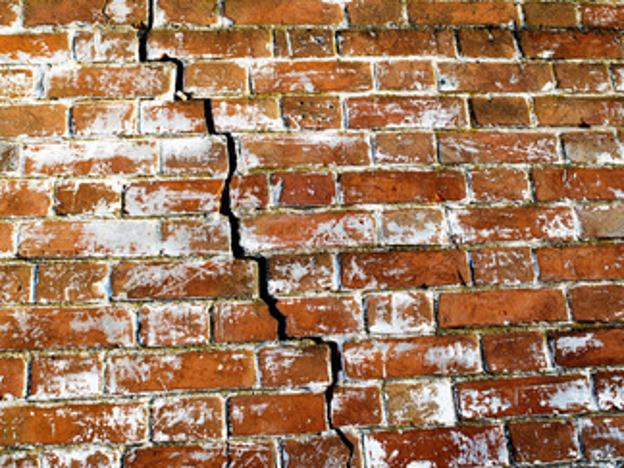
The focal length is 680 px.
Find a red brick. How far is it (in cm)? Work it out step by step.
Position in the image: (182, 370)
Edge pixels: (108, 374), (255, 368)
Span in pixels = sqrt((255 - 108)^2 + (374 - 368)^2) = 147 px
True span ≈ 21.5 cm
Distance from the camera = focal length * true span / span in pixels = 680 * 21.5 / 147 = 99.5 cm
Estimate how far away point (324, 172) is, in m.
1.07
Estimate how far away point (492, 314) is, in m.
1.04
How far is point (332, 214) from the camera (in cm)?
105.9
